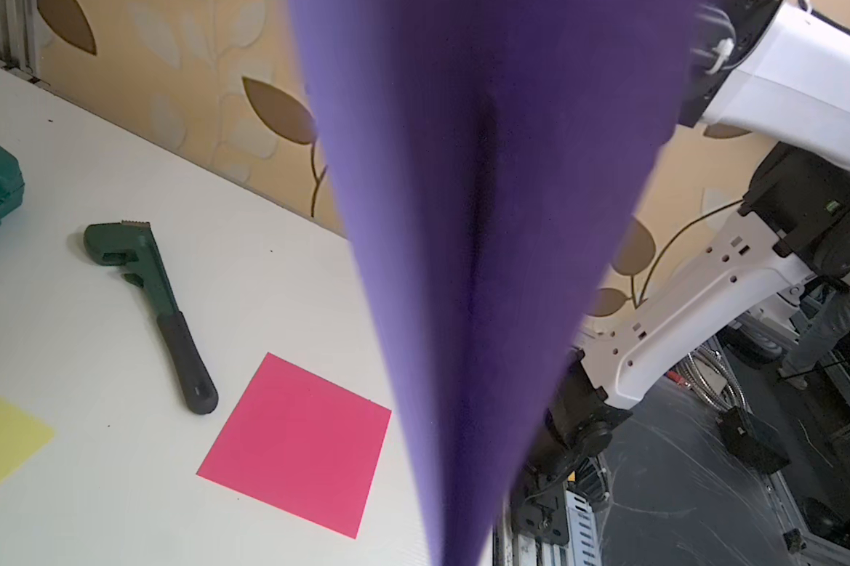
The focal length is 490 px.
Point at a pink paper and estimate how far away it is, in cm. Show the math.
Location: (297, 448)
Opposite edges: (232, 413), (373, 473)
Apparent span = √((373 - 232)² + (473 - 413)²) = 153 px
Real span ≈ 14.3 cm
Distance from the camera = focal length · real span / apparent span = 490 · 14.3 / 153 = 45.8 cm
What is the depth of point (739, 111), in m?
0.273
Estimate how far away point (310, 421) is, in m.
0.486
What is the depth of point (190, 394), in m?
0.433
